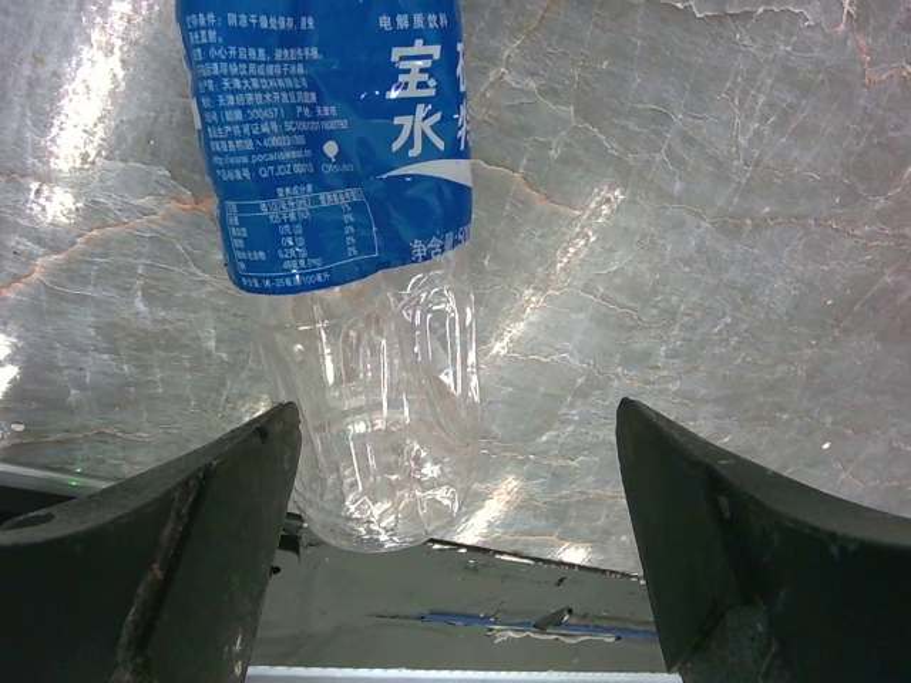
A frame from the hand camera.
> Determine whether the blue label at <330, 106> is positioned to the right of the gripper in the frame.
no
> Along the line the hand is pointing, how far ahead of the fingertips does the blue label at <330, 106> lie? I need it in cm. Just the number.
3.6
